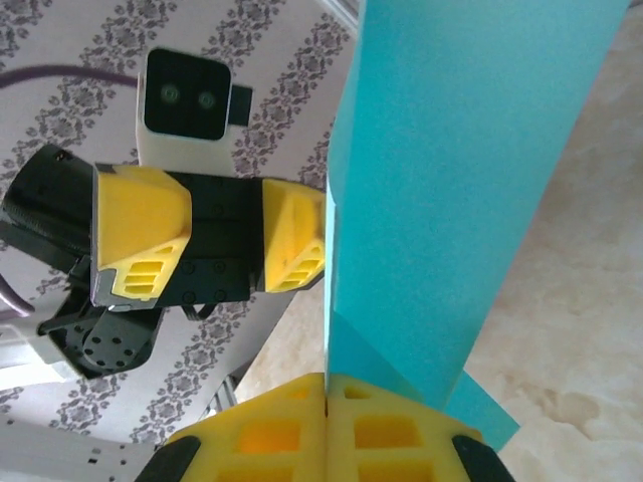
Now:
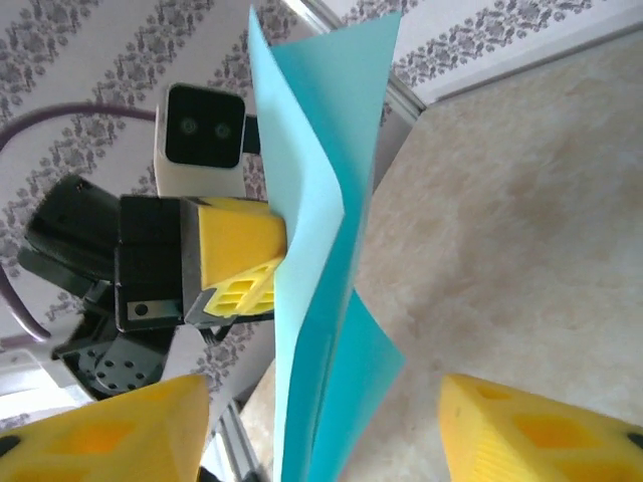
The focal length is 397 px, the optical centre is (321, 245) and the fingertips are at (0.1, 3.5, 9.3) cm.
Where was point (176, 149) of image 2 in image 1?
[156, 118]
